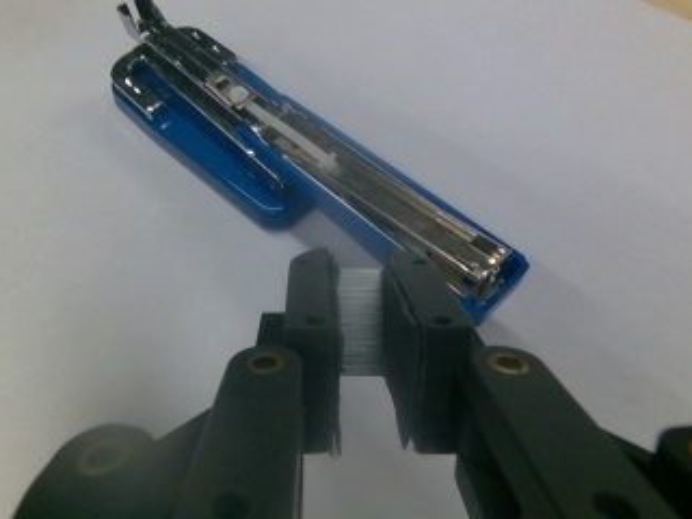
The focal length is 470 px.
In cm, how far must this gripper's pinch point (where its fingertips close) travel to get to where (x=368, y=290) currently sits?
0.9

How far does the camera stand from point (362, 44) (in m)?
0.25

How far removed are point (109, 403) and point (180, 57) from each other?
14.7 centimetres

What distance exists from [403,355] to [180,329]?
111mm

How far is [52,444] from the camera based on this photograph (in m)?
0.15

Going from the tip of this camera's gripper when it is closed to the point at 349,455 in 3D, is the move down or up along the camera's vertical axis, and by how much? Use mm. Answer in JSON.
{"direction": "down", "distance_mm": 53}

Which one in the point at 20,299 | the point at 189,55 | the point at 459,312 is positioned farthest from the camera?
the point at 189,55

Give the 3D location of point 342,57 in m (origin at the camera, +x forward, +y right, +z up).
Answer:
(0.242, -0.002, 0.104)

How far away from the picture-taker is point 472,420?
0.07 meters

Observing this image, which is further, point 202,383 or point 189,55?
point 189,55

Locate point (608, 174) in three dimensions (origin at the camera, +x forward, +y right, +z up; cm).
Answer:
(19.7, 10.6, 3.5)

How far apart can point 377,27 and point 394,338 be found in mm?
215

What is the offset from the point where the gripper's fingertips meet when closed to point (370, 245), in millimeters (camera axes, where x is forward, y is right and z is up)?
(44, 7, 13)

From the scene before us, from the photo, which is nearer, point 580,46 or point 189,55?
point 189,55

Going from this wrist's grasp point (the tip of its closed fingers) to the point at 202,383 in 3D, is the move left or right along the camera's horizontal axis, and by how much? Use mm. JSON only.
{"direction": "left", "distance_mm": 51}

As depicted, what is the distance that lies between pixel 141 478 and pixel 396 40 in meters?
0.24

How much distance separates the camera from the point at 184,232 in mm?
191

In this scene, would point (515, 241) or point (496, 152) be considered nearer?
point (515, 241)

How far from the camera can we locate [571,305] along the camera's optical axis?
169 millimetres

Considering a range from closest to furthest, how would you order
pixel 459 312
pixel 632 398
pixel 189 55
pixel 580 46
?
pixel 459 312 → pixel 632 398 → pixel 189 55 → pixel 580 46

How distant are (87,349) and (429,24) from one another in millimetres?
227

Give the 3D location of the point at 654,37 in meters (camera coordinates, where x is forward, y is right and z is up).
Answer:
(0.237, 0.149, 0.108)

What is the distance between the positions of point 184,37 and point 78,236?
10.0 centimetres

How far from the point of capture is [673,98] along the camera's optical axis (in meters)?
0.22

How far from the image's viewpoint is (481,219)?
188 millimetres

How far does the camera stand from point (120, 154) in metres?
0.21

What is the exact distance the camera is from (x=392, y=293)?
9.3 centimetres
